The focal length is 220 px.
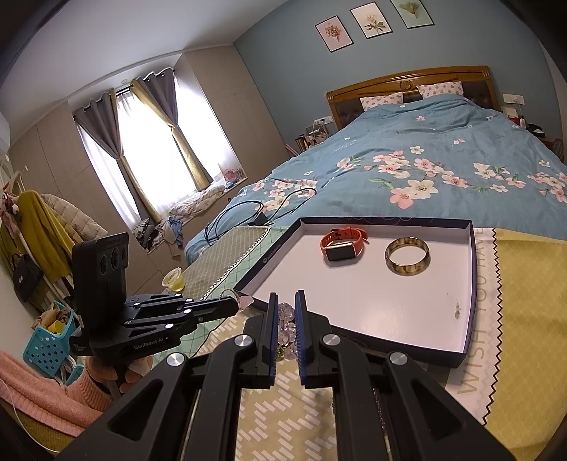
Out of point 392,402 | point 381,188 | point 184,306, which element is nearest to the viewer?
point 392,402

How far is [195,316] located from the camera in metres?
0.179

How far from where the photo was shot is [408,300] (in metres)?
0.209

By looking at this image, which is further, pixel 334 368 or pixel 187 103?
pixel 187 103

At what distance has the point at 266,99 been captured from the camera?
2516mm

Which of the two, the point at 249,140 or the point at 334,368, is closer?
the point at 334,368

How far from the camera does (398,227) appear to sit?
0.290 m

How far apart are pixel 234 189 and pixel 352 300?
7.963 ft

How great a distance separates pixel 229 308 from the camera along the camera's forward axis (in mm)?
201

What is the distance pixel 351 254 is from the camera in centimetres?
29.9

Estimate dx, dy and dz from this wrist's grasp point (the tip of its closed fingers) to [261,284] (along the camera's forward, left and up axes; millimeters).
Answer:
(218, 38, -26)

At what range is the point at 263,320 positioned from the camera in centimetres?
9.7

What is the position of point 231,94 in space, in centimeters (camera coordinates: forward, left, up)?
(221.0, 66.8, 190.6)

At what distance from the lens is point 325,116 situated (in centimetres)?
224.5

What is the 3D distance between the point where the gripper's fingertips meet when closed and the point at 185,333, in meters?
0.099

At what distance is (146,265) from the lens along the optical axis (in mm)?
1798

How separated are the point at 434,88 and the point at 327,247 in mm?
1966

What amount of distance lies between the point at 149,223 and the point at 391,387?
2.396m

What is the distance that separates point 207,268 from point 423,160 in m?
0.785

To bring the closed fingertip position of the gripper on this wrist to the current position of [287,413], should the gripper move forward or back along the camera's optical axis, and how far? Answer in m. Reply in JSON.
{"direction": "forward", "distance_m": 0.034}

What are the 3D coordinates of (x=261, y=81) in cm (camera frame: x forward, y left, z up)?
(234.6, 32.0, 223.5)

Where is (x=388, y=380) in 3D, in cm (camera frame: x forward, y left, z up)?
(5.6, -3.5, -4.5)

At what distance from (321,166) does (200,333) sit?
39.11 inches

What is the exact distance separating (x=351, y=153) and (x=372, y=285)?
0.848 m

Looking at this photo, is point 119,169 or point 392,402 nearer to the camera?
point 392,402

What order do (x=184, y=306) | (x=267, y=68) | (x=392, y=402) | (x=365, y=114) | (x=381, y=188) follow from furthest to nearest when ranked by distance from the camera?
1. (x=267, y=68)
2. (x=365, y=114)
3. (x=381, y=188)
4. (x=184, y=306)
5. (x=392, y=402)

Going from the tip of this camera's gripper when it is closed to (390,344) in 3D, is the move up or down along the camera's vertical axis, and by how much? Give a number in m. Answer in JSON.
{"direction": "down", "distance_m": 0.052}
